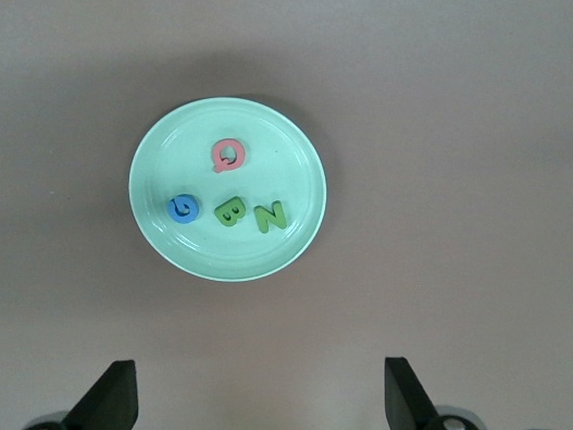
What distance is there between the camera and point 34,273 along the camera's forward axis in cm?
48.6

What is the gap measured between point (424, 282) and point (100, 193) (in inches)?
15.00

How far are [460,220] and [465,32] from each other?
0.195 meters

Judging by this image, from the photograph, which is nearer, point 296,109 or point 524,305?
point 296,109

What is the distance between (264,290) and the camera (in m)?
0.501

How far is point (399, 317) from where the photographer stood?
52.0cm

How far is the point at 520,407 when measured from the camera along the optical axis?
0.589 meters

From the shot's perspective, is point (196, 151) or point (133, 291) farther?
point (133, 291)

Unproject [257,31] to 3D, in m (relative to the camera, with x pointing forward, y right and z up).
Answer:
(0.386, -0.027, 0.169)

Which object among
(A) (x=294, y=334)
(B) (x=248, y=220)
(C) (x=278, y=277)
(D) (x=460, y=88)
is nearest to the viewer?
(D) (x=460, y=88)

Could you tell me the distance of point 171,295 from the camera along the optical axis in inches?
19.75

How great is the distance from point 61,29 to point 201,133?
15.5cm

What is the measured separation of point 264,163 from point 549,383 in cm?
49.7

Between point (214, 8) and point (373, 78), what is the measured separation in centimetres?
16.1

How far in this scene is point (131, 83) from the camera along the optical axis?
0.402 metres

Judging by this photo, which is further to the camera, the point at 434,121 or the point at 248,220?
the point at 248,220

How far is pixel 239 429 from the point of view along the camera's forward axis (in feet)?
1.954

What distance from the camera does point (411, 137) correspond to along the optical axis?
0.429m

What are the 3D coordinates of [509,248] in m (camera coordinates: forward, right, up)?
(0.484, 0.258, -0.039)

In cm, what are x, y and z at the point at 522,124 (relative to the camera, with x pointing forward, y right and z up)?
(42.5, 24.1, 9.2)

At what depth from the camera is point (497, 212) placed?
1.524ft

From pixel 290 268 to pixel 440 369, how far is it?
0.256m

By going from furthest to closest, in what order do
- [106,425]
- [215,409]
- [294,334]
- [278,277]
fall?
[215,409] → [294,334] → [278,277] → [106,425]
